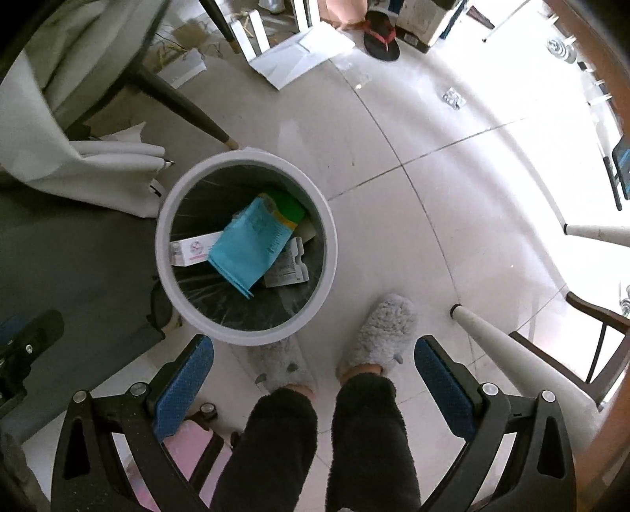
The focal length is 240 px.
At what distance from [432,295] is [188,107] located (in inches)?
24.24

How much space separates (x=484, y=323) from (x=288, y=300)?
40.7cm

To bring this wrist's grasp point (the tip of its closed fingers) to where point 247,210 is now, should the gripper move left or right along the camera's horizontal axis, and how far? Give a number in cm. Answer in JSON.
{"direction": "left", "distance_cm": 8.8}

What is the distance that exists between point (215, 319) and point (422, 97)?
647 millimetres

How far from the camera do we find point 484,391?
6.0cm

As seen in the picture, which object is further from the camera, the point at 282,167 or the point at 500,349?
the point at 500,349

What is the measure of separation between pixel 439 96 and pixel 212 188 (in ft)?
1.889

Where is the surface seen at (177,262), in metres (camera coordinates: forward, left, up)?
(0.287, 0.179, 0.006)

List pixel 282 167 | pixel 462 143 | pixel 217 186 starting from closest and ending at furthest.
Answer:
pixel 282 167
pixel 217 186
pixel 462 143

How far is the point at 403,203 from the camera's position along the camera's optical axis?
0.493 metres

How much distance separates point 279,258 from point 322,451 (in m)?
0.669

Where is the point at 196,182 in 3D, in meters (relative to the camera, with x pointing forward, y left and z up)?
(0.278, 0.152, 0.110)

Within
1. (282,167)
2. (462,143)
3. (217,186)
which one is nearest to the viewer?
(282,167)

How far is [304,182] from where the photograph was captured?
0.254 meters

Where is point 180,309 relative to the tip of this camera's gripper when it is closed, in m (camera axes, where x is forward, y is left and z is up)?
(0.166, 0.182, -0.022)

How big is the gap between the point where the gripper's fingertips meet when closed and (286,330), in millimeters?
164

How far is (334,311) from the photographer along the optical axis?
0.542 meters

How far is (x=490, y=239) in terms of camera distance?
0.486m

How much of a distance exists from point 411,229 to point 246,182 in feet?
1.178

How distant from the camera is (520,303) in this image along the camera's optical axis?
503 millimetres

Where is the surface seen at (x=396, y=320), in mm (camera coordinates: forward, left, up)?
(489, -178, -114)

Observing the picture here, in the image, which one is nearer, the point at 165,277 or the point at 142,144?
the point at 165,277

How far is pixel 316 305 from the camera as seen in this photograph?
278mm

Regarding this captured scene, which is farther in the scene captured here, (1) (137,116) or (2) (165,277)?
(1) (137,116)

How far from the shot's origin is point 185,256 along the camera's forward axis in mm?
276

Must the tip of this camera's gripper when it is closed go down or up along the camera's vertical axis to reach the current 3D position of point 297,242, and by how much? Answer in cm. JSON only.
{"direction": "up", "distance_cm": 7.3}

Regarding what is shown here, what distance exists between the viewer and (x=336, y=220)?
512 millimetres
